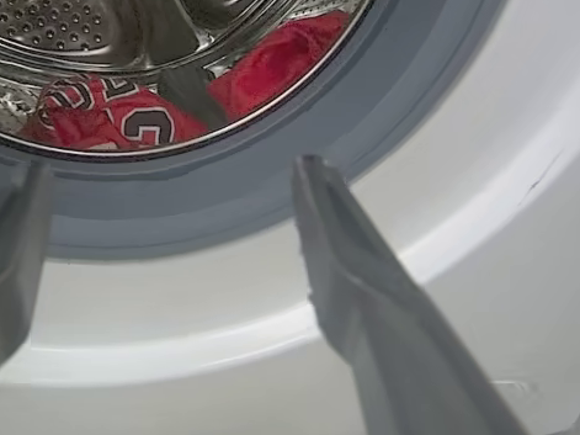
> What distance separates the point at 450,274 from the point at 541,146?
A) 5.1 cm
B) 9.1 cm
B
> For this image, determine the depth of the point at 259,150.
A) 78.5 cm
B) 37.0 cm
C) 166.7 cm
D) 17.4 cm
B
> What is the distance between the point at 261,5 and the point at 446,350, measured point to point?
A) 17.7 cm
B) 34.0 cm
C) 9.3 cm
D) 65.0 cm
D
